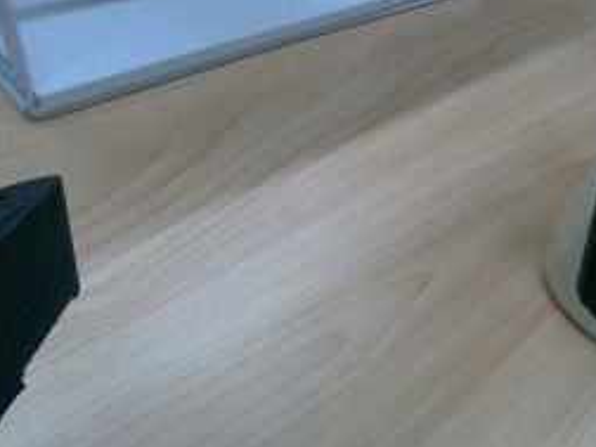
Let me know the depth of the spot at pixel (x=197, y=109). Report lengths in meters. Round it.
0.27 meters
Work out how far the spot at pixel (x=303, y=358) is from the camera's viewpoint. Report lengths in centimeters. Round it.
18 centimeters
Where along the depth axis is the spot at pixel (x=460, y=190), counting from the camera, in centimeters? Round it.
25 centimeters
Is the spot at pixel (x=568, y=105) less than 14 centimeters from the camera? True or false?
False
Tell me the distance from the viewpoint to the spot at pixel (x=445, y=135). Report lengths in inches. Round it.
11 inches
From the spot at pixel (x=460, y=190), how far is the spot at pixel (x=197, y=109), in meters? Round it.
0.14 meters
